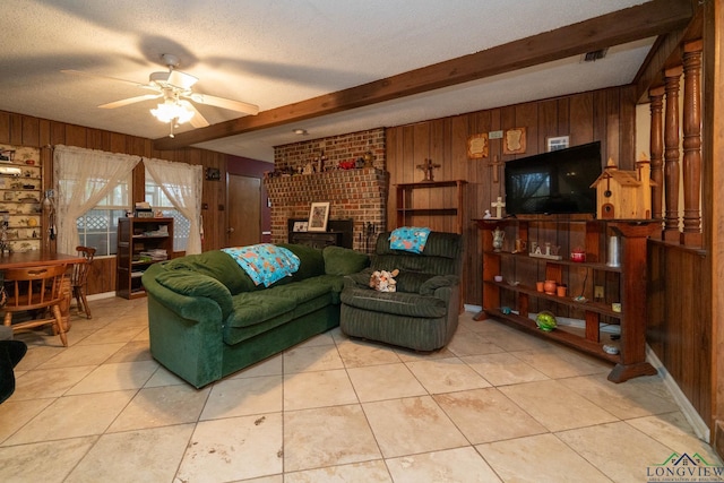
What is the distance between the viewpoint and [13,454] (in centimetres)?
149

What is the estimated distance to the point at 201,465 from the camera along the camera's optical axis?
1.43 metres

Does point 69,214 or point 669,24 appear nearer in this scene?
point 669,24

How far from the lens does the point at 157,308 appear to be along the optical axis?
7.71ft

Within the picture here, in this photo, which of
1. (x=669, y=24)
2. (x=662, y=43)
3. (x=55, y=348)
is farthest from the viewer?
(x=55, y=348)

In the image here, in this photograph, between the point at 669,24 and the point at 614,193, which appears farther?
the point at 614,193

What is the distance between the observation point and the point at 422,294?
2801 mm

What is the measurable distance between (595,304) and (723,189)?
1.30 m

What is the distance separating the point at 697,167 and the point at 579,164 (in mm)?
953

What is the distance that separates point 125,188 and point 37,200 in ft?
3.13

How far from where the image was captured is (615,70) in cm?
279

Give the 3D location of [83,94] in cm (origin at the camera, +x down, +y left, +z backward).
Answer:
(-151, 286, -321)

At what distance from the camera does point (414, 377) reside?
2.25m

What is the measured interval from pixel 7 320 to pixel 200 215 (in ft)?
10.1

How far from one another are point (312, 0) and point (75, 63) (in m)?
2.19

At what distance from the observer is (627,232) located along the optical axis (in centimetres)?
221

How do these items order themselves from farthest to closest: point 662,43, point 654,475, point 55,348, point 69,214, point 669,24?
point 69,214 → point 55,348 → point 662,43 → point 669,24 → point 654,475

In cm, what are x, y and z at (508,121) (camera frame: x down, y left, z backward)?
(-140, -171, -365)

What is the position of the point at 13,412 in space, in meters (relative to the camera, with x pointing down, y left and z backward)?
(0.99, 2.02, -1.81)

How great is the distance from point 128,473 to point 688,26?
12.3ft

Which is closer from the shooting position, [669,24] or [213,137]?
[669,24]

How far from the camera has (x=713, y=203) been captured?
1562 mm

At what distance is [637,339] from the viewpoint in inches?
88.3
